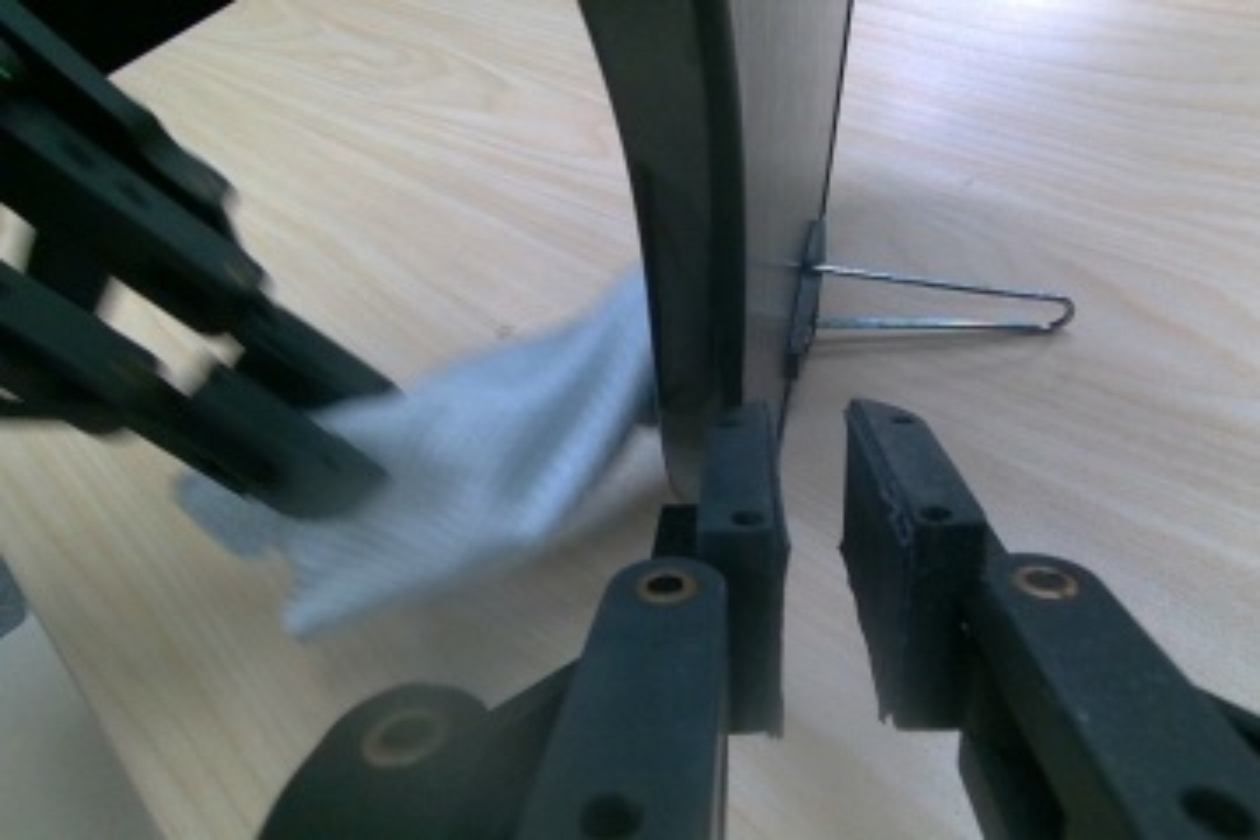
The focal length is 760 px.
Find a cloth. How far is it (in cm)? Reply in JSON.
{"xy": [498, 439], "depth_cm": 14.9}
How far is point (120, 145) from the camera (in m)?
0.151
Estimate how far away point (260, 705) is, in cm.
19.0
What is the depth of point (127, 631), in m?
0.211
